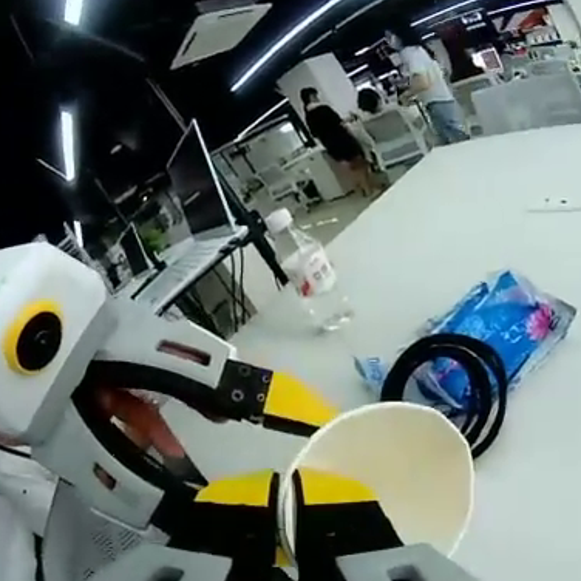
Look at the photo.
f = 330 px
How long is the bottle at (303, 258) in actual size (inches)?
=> I'd say 7.0 in.
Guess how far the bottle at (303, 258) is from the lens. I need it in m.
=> It's about 0.398 m away.
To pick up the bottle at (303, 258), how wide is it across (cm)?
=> Close to 5.6 cm.
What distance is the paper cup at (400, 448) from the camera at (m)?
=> It's roughly 0.109 m from the lens.
